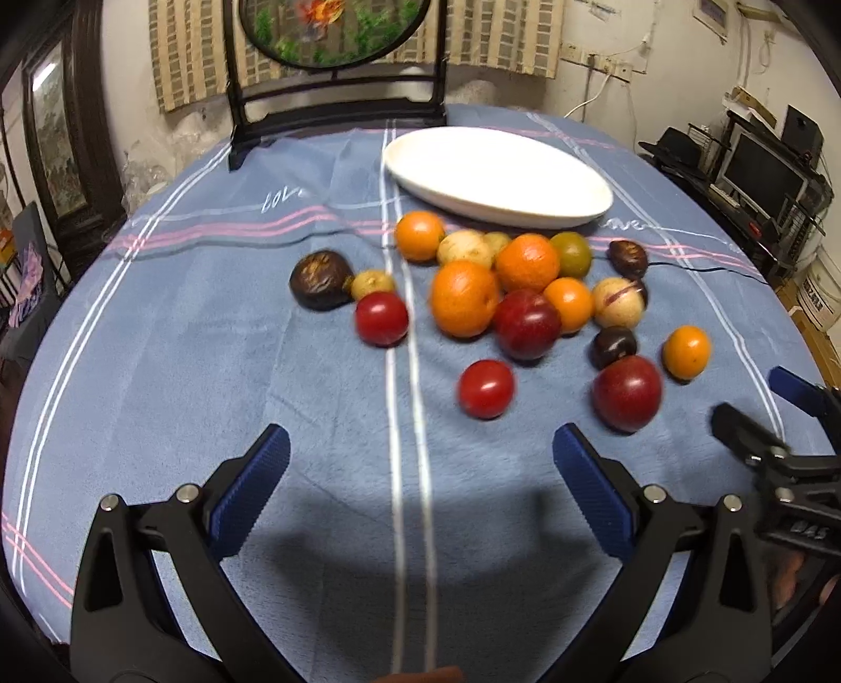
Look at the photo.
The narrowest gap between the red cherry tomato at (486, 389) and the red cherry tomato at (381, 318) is 4 cm.
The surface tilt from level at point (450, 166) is 5°.
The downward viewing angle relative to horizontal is 53°.
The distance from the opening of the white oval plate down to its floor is 3 cm.
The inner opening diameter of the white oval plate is 24 cm.
